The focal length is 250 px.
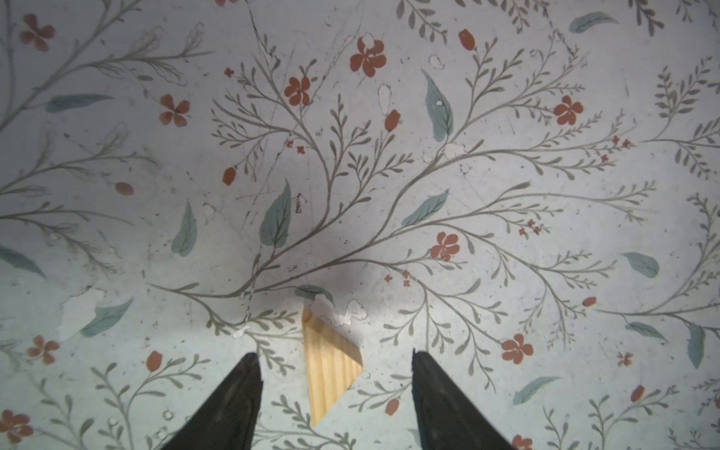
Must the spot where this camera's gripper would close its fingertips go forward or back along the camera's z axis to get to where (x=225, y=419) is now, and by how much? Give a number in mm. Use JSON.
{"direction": "back", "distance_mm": 29}

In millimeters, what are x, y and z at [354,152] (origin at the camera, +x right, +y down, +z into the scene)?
(7, -32, 124)

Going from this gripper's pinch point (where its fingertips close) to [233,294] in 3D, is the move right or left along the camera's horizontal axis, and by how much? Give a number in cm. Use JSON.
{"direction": "left", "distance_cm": 5.4}

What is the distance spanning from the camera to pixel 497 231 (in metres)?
0.135

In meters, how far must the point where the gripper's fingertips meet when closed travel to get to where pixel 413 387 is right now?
0.030

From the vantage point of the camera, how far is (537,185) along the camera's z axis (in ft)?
0.434

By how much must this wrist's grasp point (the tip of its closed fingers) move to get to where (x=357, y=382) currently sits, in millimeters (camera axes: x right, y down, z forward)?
(11, 33, 48)

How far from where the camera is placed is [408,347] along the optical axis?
141 mm

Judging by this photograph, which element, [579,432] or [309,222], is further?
[579,432]

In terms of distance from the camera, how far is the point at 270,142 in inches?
4.78

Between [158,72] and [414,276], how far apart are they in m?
0.153

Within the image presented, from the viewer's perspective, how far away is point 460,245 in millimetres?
135

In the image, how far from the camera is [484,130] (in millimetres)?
127

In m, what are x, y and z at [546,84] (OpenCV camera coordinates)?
(0.103, -0.064, 0.125)

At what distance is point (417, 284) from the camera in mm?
136

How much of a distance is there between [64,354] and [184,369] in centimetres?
6.0

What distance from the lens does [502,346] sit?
145mm

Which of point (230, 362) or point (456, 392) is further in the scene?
point (230, 362)

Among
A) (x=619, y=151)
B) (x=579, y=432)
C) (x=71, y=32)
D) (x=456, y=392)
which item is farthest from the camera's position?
(x=579, y=432)

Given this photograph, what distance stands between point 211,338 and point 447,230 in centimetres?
13.5

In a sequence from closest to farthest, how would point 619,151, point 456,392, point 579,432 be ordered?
point 456,392 → point 619,151 → point 579,432

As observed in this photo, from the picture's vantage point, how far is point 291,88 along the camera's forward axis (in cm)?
11.9

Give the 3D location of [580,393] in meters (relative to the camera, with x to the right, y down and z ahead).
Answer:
(0.146, 0.096, 0.152)

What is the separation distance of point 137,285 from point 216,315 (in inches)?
1.61

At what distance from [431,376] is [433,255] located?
0.067m

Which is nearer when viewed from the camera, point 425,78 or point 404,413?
point 425,78

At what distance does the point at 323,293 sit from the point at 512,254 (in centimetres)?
10.5
